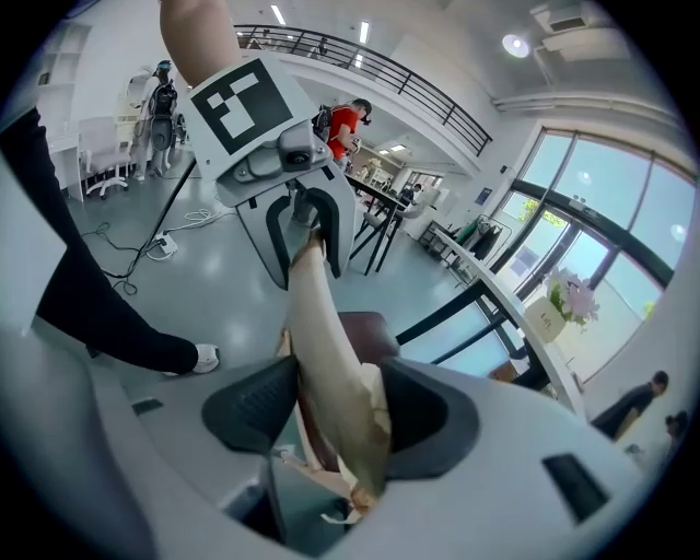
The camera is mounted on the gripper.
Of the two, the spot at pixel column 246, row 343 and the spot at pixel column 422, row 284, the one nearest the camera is the spot at pixel column 246, row 343.
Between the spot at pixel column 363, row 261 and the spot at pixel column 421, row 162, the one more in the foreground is the spot at pixel column 363, row 261.
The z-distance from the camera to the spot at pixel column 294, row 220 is 1.7 m.
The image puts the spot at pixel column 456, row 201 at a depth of 3.3 m.
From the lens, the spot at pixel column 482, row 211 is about 2.7 m away.
